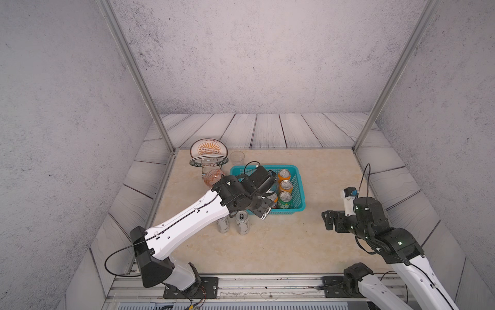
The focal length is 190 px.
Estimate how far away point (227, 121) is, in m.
1.11
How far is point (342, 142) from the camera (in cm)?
123.9
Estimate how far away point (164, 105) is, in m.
1.04
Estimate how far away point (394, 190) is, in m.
0.95
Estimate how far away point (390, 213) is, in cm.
96.9
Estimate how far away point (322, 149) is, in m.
1.24
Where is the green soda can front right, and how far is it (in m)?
(285, 199), 0.875 m
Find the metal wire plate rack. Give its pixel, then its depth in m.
(218, 165), 1.073 m
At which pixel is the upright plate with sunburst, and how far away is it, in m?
(204, 146), 1.031 m
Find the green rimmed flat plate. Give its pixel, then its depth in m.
(208, 160), 0.997 m
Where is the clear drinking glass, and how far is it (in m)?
(237, 157), 1.135 m
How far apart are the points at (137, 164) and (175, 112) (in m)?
0.35
